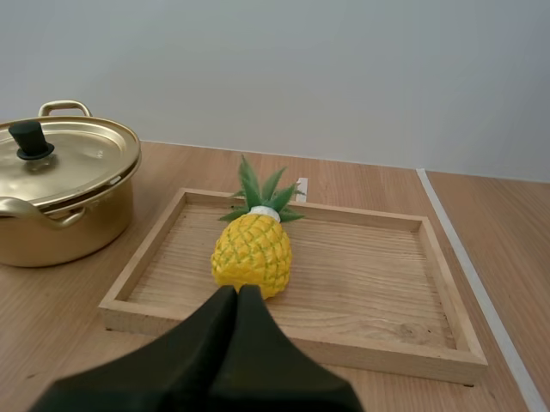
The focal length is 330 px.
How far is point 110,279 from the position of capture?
0.280 metres

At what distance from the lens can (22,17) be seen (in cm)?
41.5

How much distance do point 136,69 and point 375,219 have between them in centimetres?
36.1

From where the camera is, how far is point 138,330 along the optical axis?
238 millimetres

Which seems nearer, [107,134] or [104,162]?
[104,162]

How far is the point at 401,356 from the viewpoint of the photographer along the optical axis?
0.217 m

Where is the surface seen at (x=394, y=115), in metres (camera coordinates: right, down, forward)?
(0.153, -0.123, 0.434)

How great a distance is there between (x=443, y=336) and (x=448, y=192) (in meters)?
0.235

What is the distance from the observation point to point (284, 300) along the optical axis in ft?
0.860

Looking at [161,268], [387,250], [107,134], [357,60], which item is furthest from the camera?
[357,60]

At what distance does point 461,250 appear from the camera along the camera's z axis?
0.335m

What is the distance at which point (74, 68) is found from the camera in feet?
1.461

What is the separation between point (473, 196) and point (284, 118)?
10.45 inches

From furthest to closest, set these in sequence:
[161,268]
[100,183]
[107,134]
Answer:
[107,134]
[161,268]
[100,183]

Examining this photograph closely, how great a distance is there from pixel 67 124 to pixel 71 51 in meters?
0.156

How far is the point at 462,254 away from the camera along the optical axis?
33.0 centimetres

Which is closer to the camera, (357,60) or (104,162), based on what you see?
(104,162)

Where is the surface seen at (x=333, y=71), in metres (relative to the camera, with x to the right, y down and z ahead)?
(0.070, -0.171, 0.412)

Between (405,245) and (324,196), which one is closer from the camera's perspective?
(405,245)

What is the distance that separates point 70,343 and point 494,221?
431 mm

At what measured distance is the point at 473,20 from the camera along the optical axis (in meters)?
0.364

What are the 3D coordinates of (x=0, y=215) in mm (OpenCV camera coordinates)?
(-178, 4, 212)

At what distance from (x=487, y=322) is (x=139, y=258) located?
28.5cm
